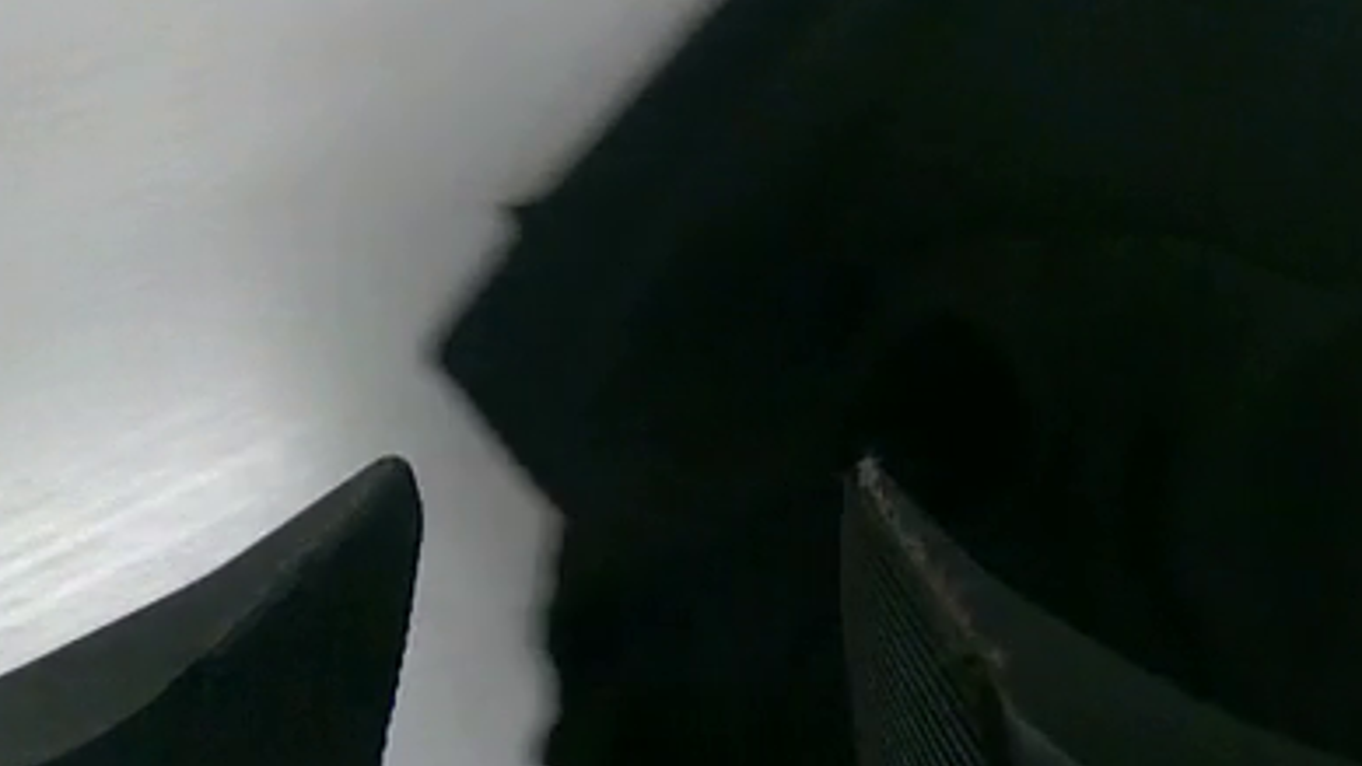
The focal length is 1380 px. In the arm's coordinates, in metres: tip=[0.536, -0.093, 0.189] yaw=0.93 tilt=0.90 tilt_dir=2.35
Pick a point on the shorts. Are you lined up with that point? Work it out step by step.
Shorts: at (1097, 285)
Going straight down, the gripper lands at: (521, 404)
Error right in the picture ≈ 0.133 m
Error up in the picture ≈ 0.028 m
Picture right, in the arm's axes = (cos(yaw), sin(yaw)) = (cos(0.93), sin(0.93)) = (0.598, 0.802)
Picture up, in the arm's axes = (-sin(yaw), cos(yaw)) = (-0.802, 0.598)
Move = error right × picture right + error up × picture up = 0.133 × (0.598, 0.802) + 0.028 × (-0.802, 0.598) = (0.057, 0.123) m
New position = tip + move = (0.536, -0.093) + (0.057, 0.123) = (0.593, 0.030) m
Length of the move = √(0.057² + 0.123²) = 0.136 m
Lined up (within 0.02 m)? 0.136 ≥ 0.02, so no
